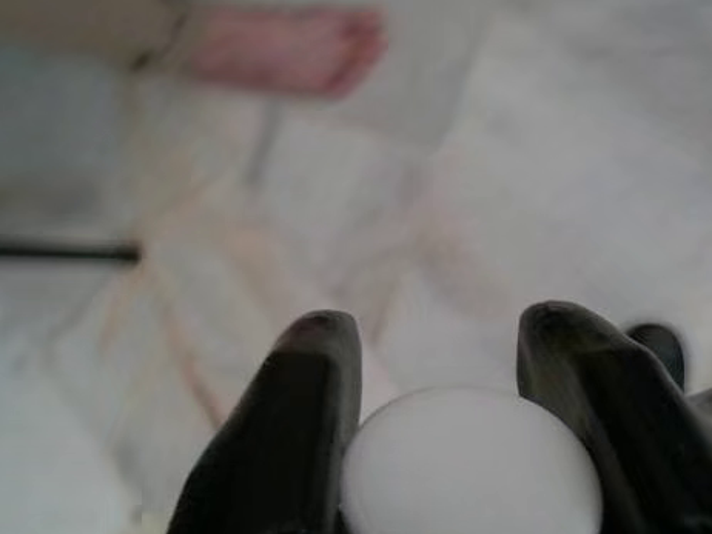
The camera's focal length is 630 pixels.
The z-distance from the camera to the white-capped bottle seen at (469, 516) is 6.1 centimetres.
Of the spot at pixel (188, 483) and the spot at pixel (349, 88), the lower depth value goes to the spot at pixel (188, 483).
As the crow flies, the white-capped bottle seen at (469, 516) to the spot at pixel (188, 483) is 2.8 centimetres.
From the viewpoint of this photo, the spot at pixel (575, 217) is 61.8 centimetres away.
distance from the spot at pixel (349, 88) to the spot at pixel (179, 130) is roughly 23.1 centimetres
